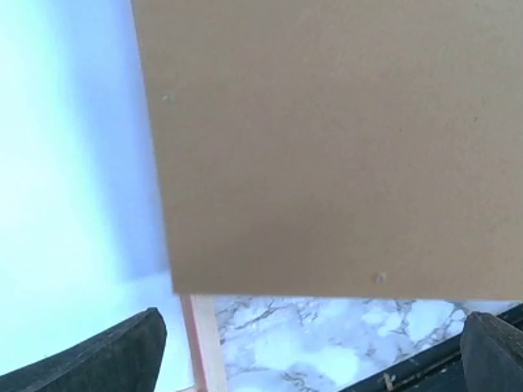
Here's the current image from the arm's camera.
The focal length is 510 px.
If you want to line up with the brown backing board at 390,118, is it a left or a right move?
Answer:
Right
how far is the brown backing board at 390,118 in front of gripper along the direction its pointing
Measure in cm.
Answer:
11.8 cm
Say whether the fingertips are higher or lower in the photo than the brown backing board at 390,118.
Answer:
Lower
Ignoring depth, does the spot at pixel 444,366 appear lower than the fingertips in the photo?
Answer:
Yes
